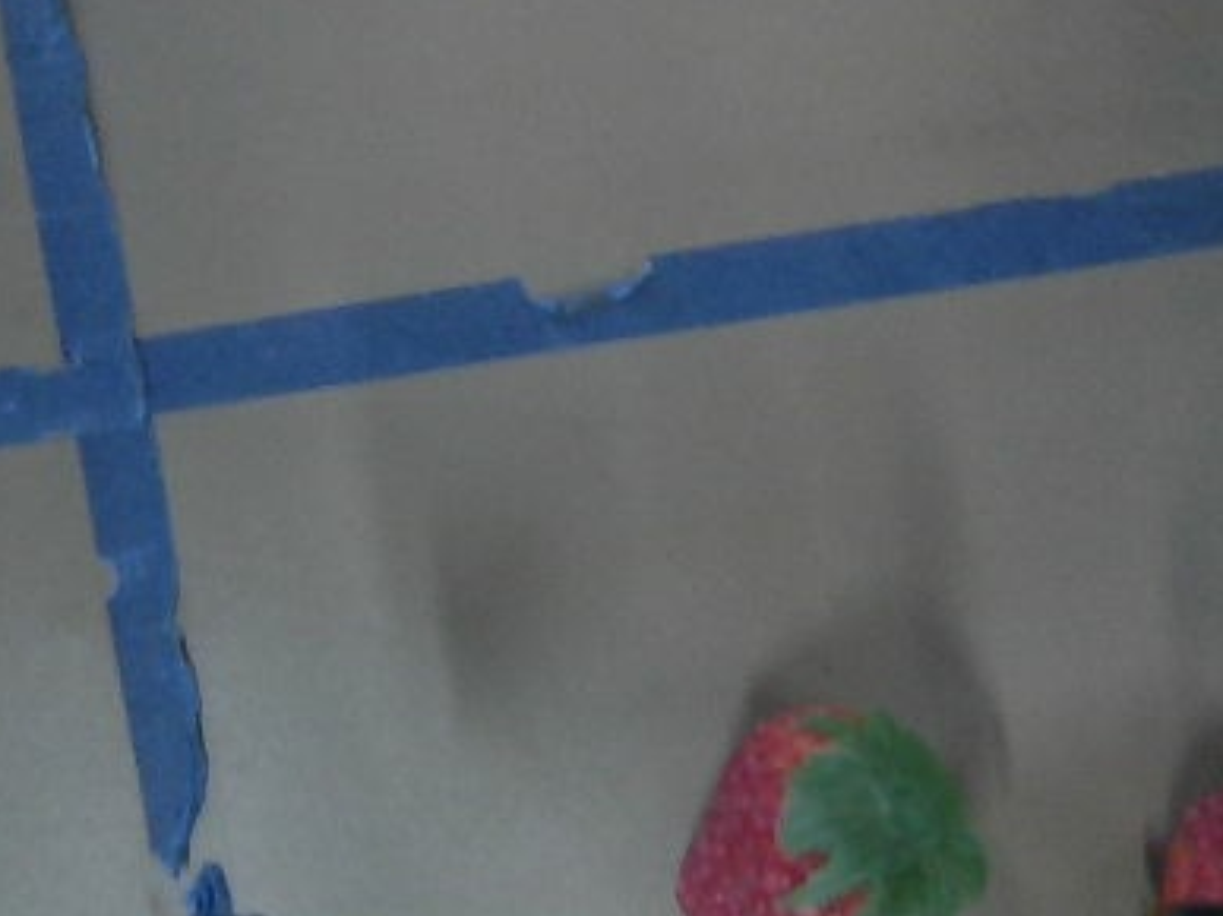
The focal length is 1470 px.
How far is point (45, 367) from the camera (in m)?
0.186
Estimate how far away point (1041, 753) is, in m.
0.192
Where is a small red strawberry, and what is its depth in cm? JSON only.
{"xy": [832, 863], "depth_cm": 16.4}
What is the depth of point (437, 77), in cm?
18.3
